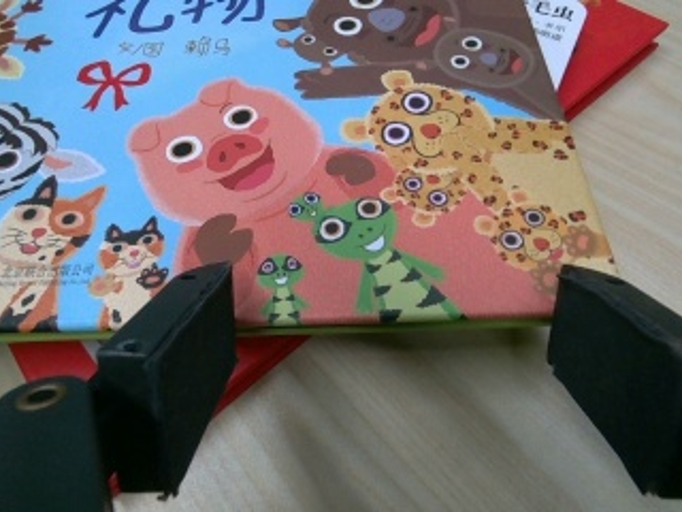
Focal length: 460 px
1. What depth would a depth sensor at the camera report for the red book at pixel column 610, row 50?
170 millimetres
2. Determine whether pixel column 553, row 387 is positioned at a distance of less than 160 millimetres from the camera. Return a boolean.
true
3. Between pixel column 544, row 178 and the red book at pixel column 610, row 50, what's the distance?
102 millimetres
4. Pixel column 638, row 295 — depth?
77 millimetres
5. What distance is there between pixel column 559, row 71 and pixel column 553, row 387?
99 millimetres
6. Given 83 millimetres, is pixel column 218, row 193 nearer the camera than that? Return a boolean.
false
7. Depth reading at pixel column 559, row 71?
148 millimetres
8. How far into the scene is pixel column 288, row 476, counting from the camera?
112 millimetres
